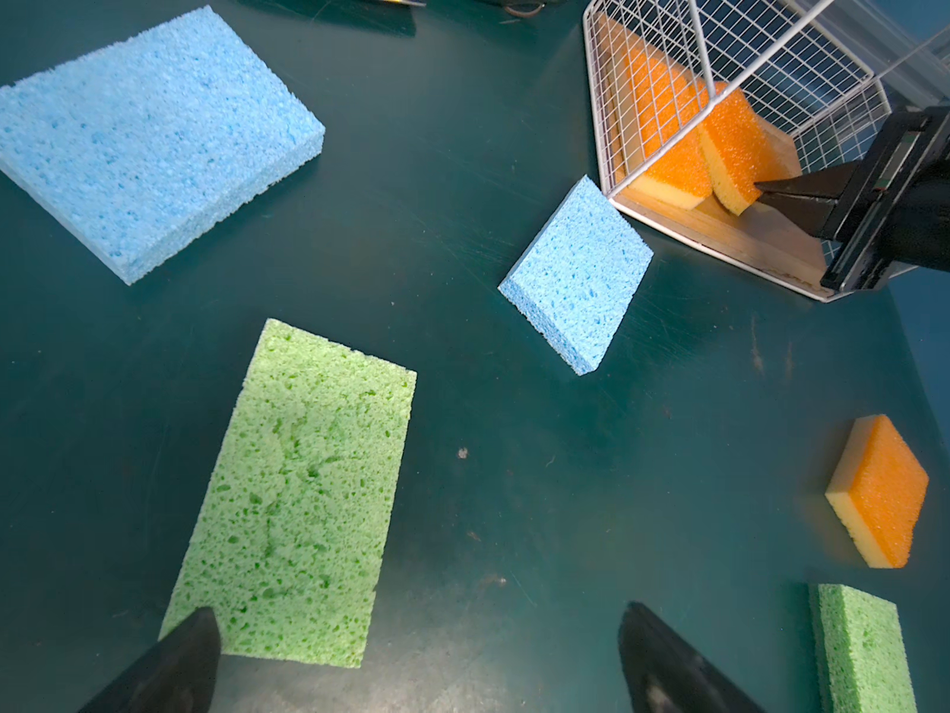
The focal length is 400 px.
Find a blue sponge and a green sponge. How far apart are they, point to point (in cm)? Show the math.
Blue sponge: pixel (143, 137), depth ≈ 16.4 cm
Green sponge: pixel (281, 562), depth ≈ 14.5 cm
Gap in the image plane ≈ 16.8 cm
Depth gap = 16.4 − 14.5 = 1.9 cm
Total distance = √(gap in the image plane² + depth gap²) = √(16.8² + 1.9²) = 16.9 cm
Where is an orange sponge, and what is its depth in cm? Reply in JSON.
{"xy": [875, 494], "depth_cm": 32.2}
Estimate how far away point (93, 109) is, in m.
0.159
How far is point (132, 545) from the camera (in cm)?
14.6
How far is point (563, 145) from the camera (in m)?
0.299
